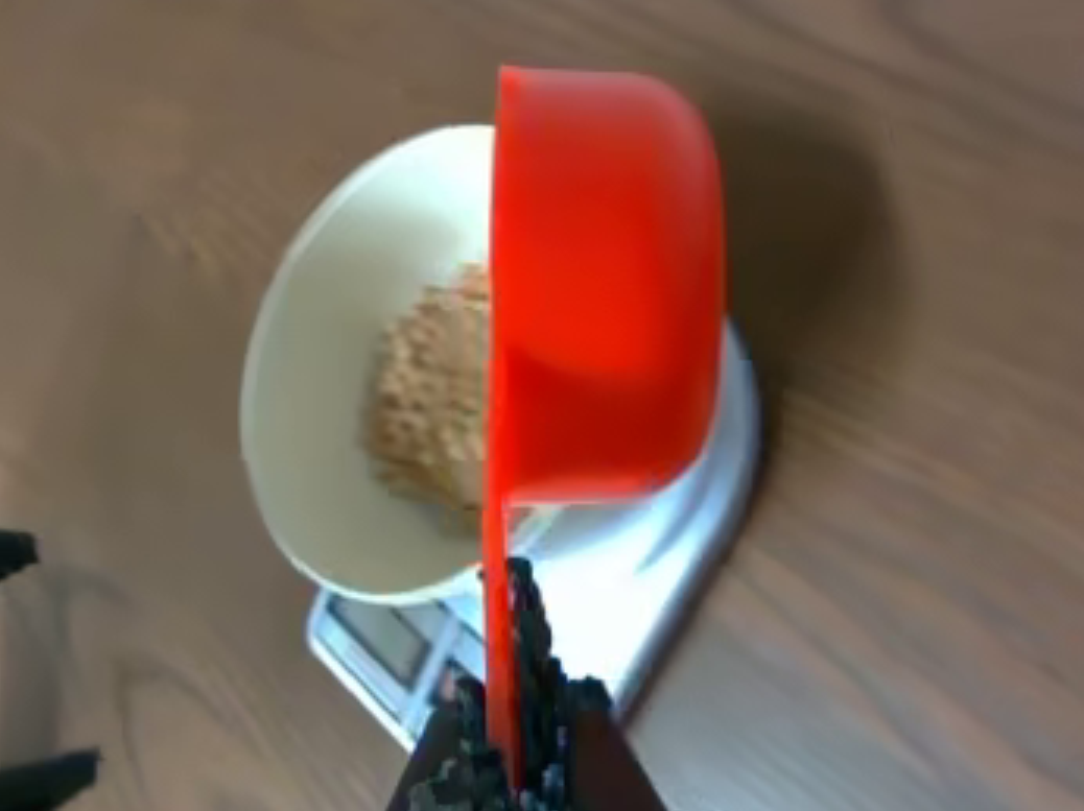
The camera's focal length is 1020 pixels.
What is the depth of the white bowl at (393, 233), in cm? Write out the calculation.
Real size ≈ 15.8 cm
Edge pixels: (355, 595), (369, 160)
Apparent size = sqrt((369 - 355)^2 + (595 - 160)^2) = 435 px
Depth = focal length * real size / apparent size = 1020 * 15.8 / 435 = 37.0 cm
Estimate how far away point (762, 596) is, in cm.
35.9
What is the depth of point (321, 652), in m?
0.460
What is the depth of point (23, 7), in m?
0.867
